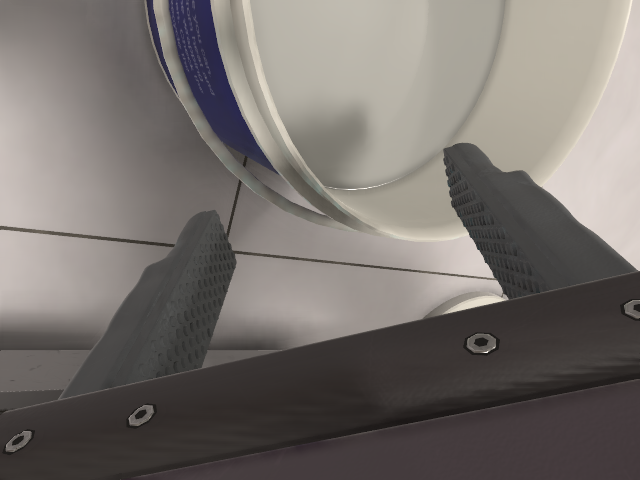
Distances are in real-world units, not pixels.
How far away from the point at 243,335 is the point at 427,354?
40.1cm

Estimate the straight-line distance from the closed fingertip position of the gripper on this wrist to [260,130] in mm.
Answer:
56

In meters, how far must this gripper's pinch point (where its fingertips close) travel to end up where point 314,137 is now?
0.134

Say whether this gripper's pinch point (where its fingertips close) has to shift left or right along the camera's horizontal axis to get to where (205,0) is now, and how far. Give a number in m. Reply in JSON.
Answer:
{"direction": "left", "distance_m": 0.055}

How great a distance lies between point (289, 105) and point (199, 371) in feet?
0.776

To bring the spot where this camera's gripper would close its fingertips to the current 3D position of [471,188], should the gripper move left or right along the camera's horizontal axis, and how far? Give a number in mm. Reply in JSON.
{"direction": "right", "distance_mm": 38}

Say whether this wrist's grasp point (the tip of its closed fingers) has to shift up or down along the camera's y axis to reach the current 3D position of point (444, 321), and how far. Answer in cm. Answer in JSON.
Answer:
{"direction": "down", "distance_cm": 2.4}

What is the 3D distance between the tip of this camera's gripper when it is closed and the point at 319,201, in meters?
0.057

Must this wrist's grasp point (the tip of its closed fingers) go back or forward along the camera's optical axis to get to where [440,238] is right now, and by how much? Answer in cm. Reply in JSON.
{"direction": "forward", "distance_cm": 8.3}

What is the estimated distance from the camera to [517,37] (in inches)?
13.80

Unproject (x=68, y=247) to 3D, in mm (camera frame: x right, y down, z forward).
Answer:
(-179, 5, 352)

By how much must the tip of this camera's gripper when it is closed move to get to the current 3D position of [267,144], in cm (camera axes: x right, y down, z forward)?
(-2.9, -3.0, 3.3)

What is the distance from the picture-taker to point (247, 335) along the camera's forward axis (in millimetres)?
456

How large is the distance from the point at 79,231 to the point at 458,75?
29.4 centimetres

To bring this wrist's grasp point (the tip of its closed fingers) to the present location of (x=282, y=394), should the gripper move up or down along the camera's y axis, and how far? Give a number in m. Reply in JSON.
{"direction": "down", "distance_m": 0.034}

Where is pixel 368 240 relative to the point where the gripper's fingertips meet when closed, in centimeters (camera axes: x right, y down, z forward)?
(4.4, 1.2, 31.1)

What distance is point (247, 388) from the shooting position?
0.072 m

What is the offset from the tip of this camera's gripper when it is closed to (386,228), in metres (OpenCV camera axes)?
(0.028, 0.006, 0.063)

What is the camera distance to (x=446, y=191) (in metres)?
0.325

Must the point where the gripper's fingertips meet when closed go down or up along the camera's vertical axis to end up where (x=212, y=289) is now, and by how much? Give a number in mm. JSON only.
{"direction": "down", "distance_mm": 28}
